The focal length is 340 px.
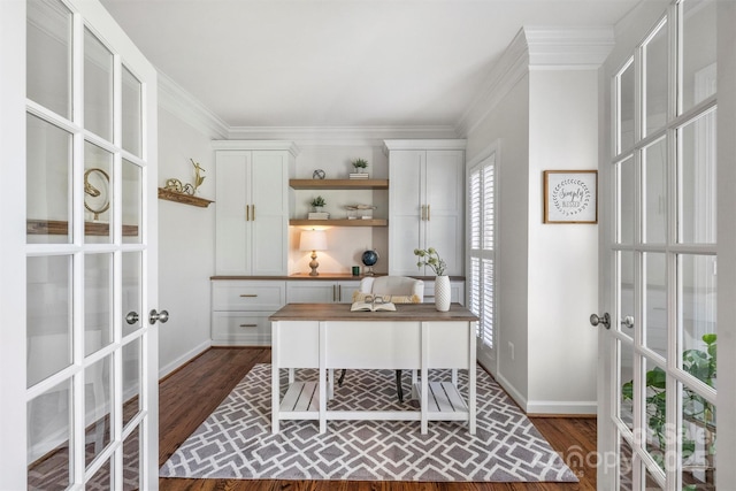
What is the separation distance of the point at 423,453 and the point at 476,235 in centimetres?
227

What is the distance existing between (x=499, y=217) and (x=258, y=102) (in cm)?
268

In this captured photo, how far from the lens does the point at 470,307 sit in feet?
12.2

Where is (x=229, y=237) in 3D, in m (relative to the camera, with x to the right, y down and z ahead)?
(-1.65, -0.10, 4.06)

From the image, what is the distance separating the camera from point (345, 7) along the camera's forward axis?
2.09m

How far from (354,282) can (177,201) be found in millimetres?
1998

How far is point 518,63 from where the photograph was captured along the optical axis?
254 centimetres

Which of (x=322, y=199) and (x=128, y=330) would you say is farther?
(x=322, y=199)

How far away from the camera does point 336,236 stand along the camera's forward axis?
4535 millimetres

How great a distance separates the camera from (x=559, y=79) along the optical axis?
94.2 inches

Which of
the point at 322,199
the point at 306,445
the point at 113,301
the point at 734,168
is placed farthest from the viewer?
the point at 322,199

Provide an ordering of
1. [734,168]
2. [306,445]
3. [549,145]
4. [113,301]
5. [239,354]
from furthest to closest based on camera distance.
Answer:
[239,354], [549,145], [306,445], [113,301], [734,168]

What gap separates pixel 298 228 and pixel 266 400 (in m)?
2.40

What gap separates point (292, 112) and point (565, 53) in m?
2.65

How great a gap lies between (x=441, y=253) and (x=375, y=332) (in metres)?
2.14

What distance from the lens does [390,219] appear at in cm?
408

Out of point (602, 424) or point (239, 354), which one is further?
point (239, 354)

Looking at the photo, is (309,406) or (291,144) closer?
(309,406)

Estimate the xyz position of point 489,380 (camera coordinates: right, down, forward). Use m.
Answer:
(1.07, 1.19, 3.01)

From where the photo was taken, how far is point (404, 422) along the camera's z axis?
7.53ft

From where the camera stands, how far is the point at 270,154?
4.05 m

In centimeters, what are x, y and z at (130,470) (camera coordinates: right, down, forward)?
(-87, 83, 125)

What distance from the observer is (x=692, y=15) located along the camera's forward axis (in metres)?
0.84
